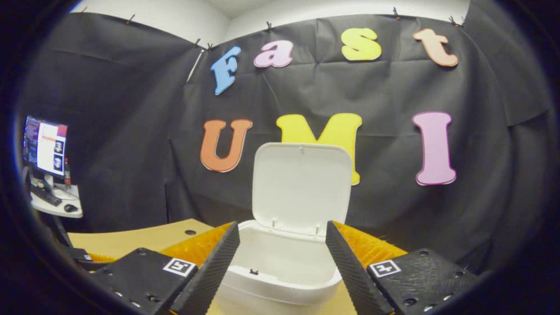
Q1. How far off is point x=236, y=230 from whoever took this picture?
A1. about 14.0 centimetres

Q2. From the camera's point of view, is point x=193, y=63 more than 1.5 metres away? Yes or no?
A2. no

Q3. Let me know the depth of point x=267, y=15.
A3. about 120.8 centimetres

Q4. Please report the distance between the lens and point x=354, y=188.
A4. about 60.6 centimetres

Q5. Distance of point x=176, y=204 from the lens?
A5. about 98.2 centimetres

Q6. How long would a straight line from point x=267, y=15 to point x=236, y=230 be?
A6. about 192.5 centimetres

